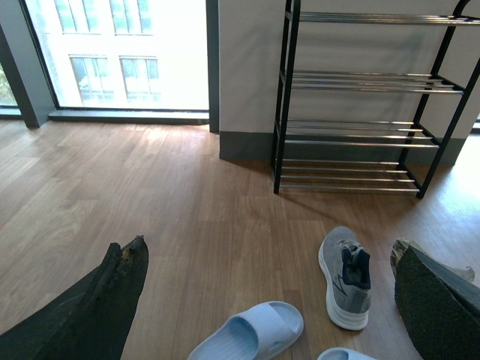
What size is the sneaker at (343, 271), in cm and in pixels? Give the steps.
Actual size: about 22.3 cm
Opposite edges: (342, 226), (346, 328)
Size in pixels = sqrt((346 - 342)^2 + (328 - 226)^2) = 102 px
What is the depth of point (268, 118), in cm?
105.9
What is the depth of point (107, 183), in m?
1.03
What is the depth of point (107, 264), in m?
0.08
